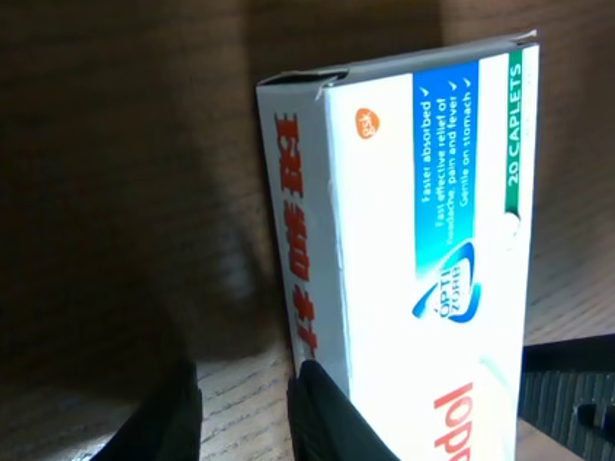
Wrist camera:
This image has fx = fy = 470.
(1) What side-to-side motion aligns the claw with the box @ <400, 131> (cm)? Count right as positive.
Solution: +2.7
